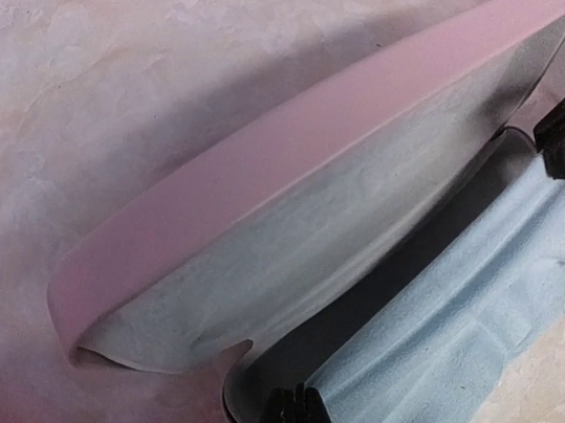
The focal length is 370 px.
- is the spot at pixel column 518, row 289 further away than 20 centimetres from cam
Return a boolean.
- False
- How much distance lies between the spot at pixel column 349, row 316 and the spot at pixel column 518, row 289, point to point? [centimetres]
- My estimate is 6.8 centimetres.
- Any idea how far the spot at pixel column 171, row 163 is from the spot at pixel column 227, row 51? [centimetres]
- I'd say 5.6 centimetres.
- Has the spot at pixel column 49, row 115 got more than 20 centimetres of space between it and the camera? Return a boolean.
- False
- The spot at pixel column 171, row 163: more than 7 centimetres from the lens or not? Return a boolean.
- True
- how far between the spot at pixel column 108, row 168 and the spot at pixel column 49, row 115
[centimetres]
- Straight line: 4.3 centimetres.
